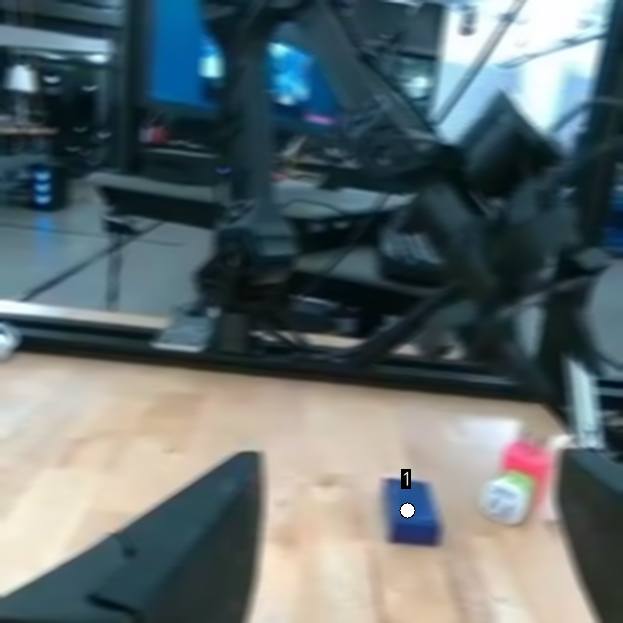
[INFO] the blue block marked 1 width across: 3.6 cm
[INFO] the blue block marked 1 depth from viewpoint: 44.2 cm
